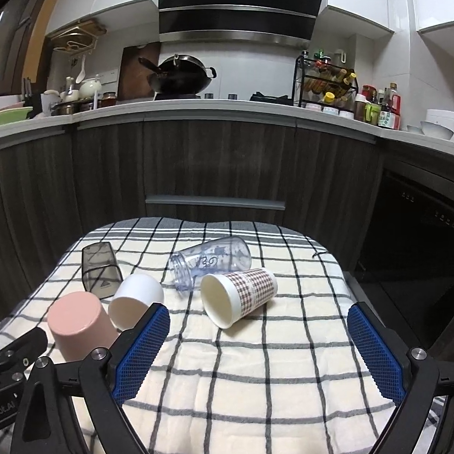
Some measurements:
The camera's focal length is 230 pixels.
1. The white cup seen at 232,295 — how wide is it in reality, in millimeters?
58 mm
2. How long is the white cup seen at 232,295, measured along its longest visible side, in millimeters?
104 mm
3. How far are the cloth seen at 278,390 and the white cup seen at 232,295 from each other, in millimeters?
124 mm
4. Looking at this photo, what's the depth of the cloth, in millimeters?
216 mm
